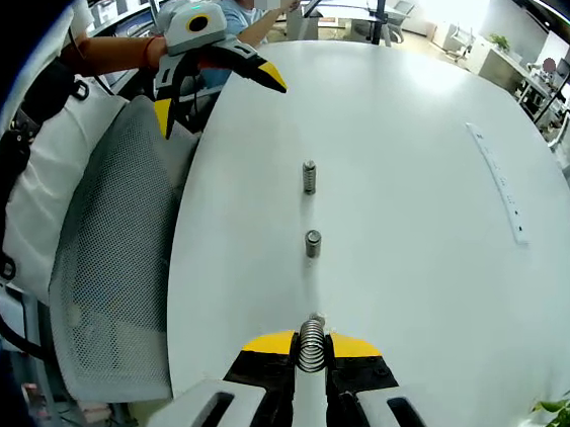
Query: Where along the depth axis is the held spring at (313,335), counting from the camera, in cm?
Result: 9.8
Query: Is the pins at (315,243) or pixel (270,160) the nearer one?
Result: pins at (315,243)
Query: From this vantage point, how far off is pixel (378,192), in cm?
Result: 27.6
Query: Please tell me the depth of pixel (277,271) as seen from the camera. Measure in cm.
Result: 24.4
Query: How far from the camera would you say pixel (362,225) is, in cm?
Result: 25.8
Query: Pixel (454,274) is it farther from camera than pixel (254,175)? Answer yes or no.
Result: no
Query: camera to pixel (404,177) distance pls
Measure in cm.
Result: 28.3
